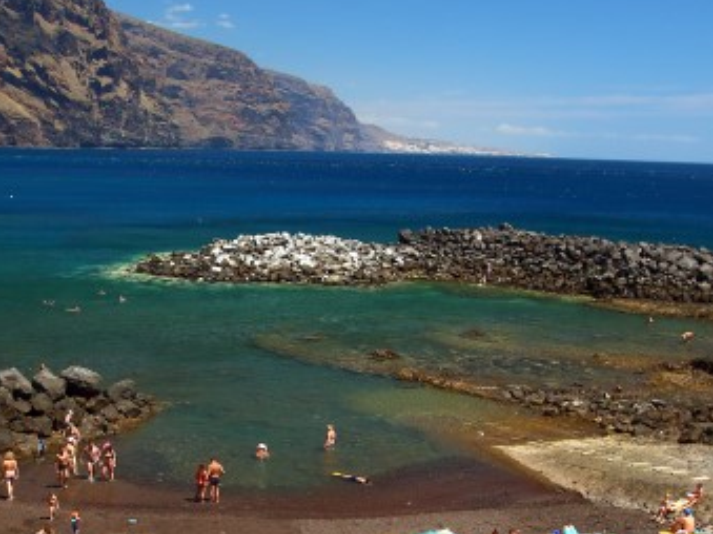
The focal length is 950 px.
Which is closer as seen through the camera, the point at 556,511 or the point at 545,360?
the point at 556,511

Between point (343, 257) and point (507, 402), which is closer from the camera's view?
point (507, 402)

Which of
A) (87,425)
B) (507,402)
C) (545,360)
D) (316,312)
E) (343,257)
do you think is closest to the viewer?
(87,425)

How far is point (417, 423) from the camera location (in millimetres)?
36756

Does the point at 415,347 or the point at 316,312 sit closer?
the point at 415,347

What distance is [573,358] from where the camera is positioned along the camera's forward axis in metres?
48.5

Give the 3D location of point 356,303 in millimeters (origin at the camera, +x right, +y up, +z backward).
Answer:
(-13, -2487, -63030)

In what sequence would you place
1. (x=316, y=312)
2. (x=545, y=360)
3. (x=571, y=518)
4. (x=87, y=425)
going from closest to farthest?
(x=571, y=518) < (x=87, y=425) < (x=545, y=360) < (x=316, y=312)

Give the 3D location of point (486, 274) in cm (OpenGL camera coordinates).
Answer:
(1022, -64, -7484)

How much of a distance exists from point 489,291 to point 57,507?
1863 inches

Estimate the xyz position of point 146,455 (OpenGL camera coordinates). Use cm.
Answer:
(-727, -651, -3221)

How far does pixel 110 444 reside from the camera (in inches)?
1227

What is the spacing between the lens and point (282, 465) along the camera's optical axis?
3156cm

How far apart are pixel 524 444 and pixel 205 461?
38.0ft

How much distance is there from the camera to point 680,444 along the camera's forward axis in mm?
34228

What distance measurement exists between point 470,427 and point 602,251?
4631cm

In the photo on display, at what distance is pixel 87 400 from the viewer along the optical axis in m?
35.2

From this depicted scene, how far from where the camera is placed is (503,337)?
5331 cm

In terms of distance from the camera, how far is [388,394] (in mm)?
40880

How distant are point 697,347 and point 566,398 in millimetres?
15411

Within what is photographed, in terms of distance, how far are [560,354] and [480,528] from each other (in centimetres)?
2441

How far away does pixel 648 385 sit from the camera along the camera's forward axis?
43.1 m

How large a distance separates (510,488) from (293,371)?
54.4ft
